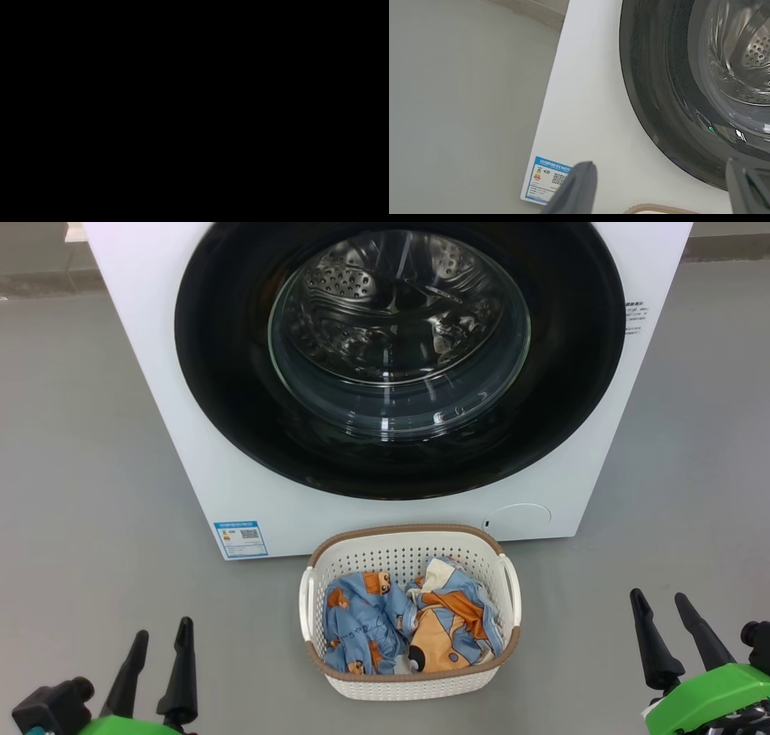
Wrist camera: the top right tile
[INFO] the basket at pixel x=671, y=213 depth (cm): 50.6
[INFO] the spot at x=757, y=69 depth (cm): 41.9
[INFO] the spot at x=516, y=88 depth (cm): 88.0
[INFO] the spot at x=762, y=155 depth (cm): 42.3
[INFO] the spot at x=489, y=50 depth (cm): 99.0
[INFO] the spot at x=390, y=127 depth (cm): 69.1
